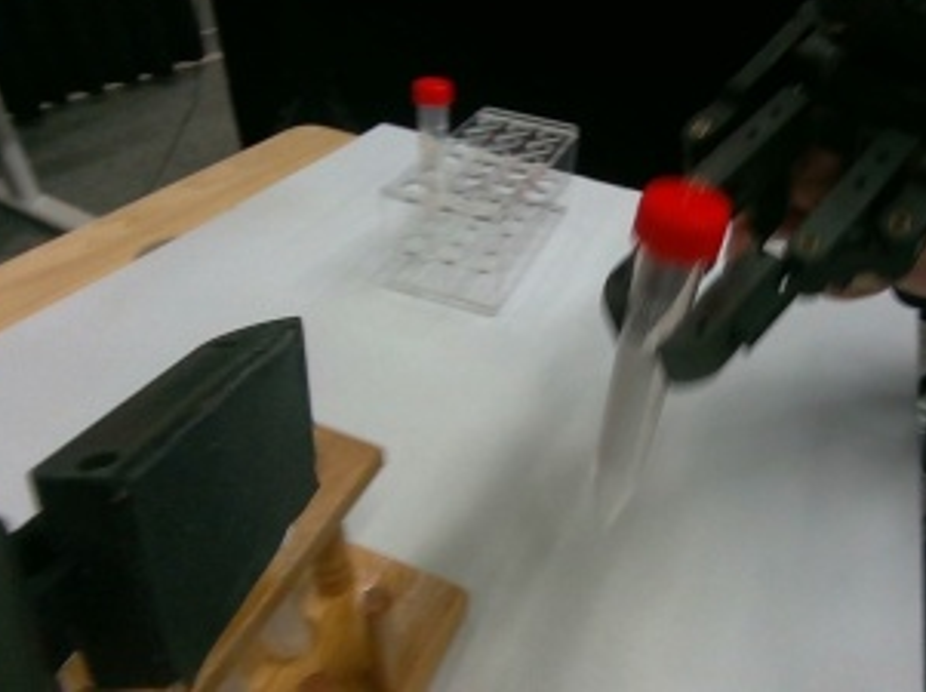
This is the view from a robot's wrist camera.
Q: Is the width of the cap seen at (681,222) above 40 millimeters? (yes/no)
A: No.
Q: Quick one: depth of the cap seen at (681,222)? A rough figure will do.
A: 148 millimeters.
